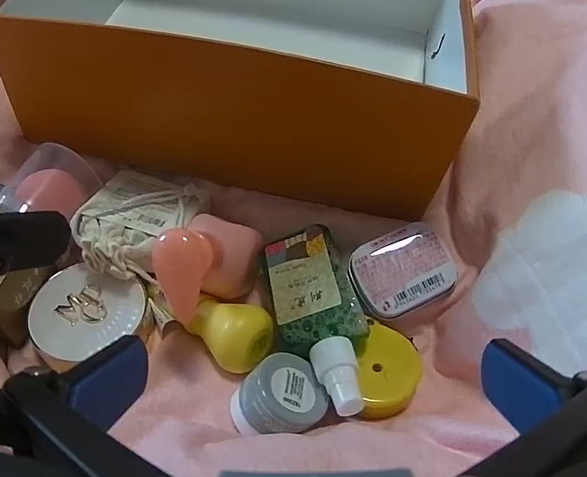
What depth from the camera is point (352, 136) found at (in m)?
0.29

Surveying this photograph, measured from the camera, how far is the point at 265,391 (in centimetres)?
25.3

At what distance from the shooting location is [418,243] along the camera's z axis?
1.014 ft

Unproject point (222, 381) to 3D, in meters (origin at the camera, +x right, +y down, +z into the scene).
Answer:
(-0.039, 0.078, 0.277)

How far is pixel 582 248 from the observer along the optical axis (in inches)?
9.65

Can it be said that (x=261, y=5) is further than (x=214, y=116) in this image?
Yes

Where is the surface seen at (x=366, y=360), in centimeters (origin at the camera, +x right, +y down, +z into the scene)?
(4.0, 6.7, 27.9)

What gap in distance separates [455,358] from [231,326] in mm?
130

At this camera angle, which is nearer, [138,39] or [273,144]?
[138,39]

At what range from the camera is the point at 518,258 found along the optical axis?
0.875 ft

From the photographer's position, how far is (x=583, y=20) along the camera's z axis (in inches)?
14.05

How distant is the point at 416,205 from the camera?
0.33 m

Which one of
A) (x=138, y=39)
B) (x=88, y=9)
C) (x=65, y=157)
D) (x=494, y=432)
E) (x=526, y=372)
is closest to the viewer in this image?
(x=526, y=372)

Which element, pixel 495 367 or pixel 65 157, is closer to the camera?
pixel 495 367

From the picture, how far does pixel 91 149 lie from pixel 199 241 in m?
0.15

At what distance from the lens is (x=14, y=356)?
0.902ft

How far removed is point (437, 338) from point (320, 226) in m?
0.10

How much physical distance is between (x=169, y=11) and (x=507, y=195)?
0.35 m

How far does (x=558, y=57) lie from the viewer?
33.3 centimetres

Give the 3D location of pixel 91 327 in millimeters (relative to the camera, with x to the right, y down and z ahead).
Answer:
(-114, 51, 275)

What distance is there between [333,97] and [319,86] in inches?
0.42

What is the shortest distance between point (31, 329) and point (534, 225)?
290 mm

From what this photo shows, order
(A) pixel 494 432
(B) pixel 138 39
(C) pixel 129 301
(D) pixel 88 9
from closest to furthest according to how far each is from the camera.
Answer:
(A) pixel 494 432 → (B) pixel 138 39 → (C) pixel 129 301 → (D) pixel 88 9
